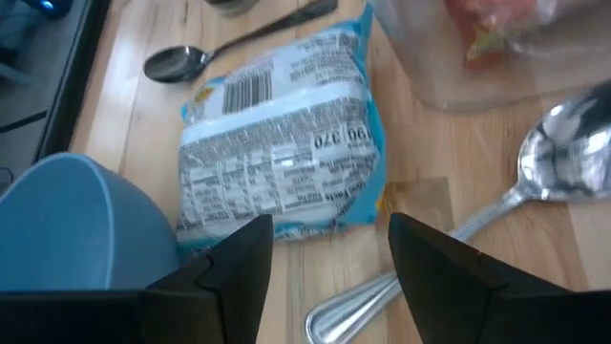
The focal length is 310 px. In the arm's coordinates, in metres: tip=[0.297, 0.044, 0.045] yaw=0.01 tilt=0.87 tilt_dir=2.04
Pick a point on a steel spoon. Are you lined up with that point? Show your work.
Steel spoon: pixel (535, 177)
Spot straight below the gripper: (381, 252)
Gap right in the picture: about 0.070 m
Gap up in the picture: about 0.025 m
Picture right, in the arm's axes = (cos(yaw), sin(yaw)) = (cos(0.01), sin(0.01)) = (1.000, 0.010)
Picture up, in the arm's axes = (-sin(yaw), cos(yaw)) = (-0.010, 1.000)
Move = gap right * picture right + gap up * picture up = 0.070 * (1.000, 0.010) + 0.025 * (-0.010, 1.000) = (0.070, 0.026) m
Target = tip + move = (0.297, 0.044) + (0.070, 0.026) = (0.367, 0.070) m
Distance to move = sqrt(0.070^2 + 0.026^2) = 0.075 m
Lined up (within 0.02 m)? 0.075 >= 0.02, so no
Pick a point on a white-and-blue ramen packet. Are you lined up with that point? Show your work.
White-and-blue ramen packet: pixel (277, 143)
Spot straight below the gripper: (381, 252)
Gap right in the picture: about -0.035 m
Gap up in the picture: about 0.049 m
Picture right, in the arm's axes = (cos(yaw), sin(yaw)) = (cos(0.01), sin(0.01)) = (1.000, 0.010)
Picture up, in the arm's axes = (-sin(yaw), cos(yaw)) = (-0.010, 1.000)
Move = gap right * picture right + gap up * picture up = -0.035 * (1.000, 0.010) + 0.049 * (-0.010, 1.000) = (-0.035, 0.049) m
Target = tip + move = (0.297, 0.044) + (-0.035, 0.049) = (0.262, 0.093) m
Distance to move = sqrt((-0.035)^2 + 0.049^2) = 0.060 m
Lined up (within 0.02 m)? 0.060 >= 0.02, so no
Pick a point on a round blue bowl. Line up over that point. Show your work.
Round blue bowl: pixel (71, 229)
Spot straight below the gripper: (381, 252)
Gap right in the picture: about -0.212 m
Gap up in the picture: about 0.026 m
Picture right, in the arm's axes = (cos(yaw), sin(yaw)) = (cos(0.01), sin(0.01)) = (1.000, 0.010)
Picture up, in the arm's axes = (-sin(yaw), cos(yaw)) = (-0.010, 1.000)
Move = gap right * picture right + gap up * picture up = -0.212 * (1.000, 0.010) + 0.026 * (-0.010, 1.000) = (-0.212, 0.024) m
Target = tip + move = (0.297, 0.044) + (-0.212, 0.024) = (0.085, 0.068) m
Distance to move = sqrt((-0.212)^2 + 0.024^2) = 0.213 m
Already lined up (within 0.02 m)? 0.213 >= 0.02, so no
